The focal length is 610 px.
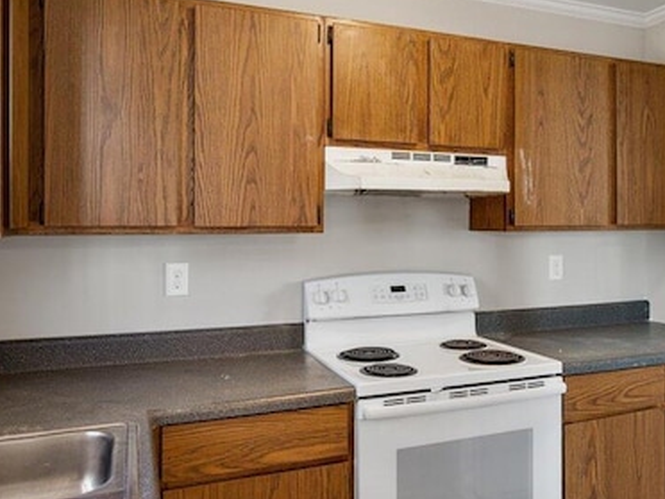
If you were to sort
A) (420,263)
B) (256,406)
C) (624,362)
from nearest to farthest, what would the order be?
1. (256,406)
2. (624,362)
3. (420,263)

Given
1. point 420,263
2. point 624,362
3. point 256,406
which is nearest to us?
point 256,406

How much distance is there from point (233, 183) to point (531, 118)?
3.94 feet

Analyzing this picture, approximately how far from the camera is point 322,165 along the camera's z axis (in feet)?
6.85

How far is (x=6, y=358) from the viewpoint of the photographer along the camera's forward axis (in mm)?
2098

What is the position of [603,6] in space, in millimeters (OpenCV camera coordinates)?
(1291, -1161, 2736)

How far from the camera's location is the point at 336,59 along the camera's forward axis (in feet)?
6.88

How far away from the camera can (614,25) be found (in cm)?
283

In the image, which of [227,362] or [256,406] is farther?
[227,362]

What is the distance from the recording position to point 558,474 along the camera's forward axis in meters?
2.06

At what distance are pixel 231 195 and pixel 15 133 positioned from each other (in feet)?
2.01

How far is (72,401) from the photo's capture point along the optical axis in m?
1.76

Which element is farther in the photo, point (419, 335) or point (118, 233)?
point (419, 335)

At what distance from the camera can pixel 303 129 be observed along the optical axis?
2.05 meters

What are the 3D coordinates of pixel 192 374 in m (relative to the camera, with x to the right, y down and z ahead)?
(-0.44, 0.40, 2.02)

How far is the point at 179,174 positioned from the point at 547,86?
1466 mm

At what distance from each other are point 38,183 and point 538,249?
2.01 metres

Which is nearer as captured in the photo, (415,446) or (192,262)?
(415,446)

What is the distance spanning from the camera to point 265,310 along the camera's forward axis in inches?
92.8

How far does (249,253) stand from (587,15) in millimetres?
1950

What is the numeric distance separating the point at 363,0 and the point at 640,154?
1362mm

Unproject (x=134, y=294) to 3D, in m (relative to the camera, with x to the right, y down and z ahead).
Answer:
(-0.68, 0.15, 2.22)

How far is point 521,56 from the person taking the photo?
2313mm
